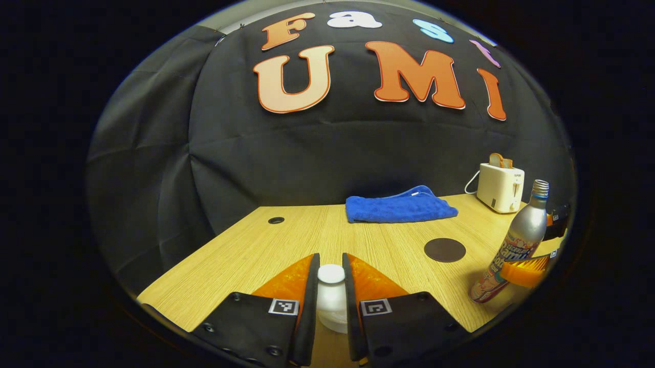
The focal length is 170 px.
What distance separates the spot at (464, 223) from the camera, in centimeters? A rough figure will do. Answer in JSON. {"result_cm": 34}
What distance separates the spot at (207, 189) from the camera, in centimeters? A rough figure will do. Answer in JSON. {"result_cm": 59}
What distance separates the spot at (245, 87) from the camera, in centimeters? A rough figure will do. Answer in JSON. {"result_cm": 48}
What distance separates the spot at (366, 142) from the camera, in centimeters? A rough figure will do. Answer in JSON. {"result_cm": 54}
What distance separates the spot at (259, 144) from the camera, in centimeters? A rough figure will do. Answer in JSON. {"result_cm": 57}
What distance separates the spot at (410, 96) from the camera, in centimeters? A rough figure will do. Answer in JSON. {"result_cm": 43}
